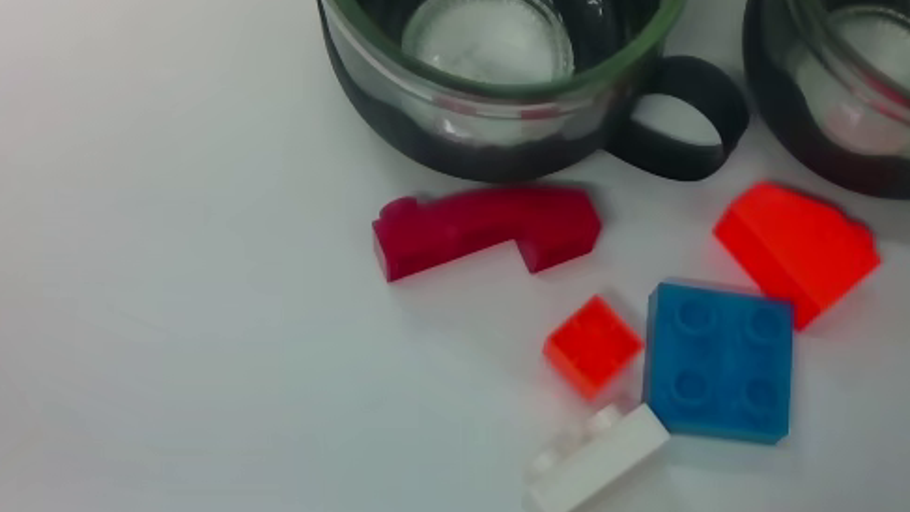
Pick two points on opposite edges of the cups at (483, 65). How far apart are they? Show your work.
Physical span ≈ 8.0 cm
Endpoints: (333, 65), (710, 65)
Apparent span = 710 − 333 = 377 px
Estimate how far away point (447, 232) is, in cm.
24.7
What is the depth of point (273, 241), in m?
0.26
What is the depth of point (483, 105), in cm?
21.6
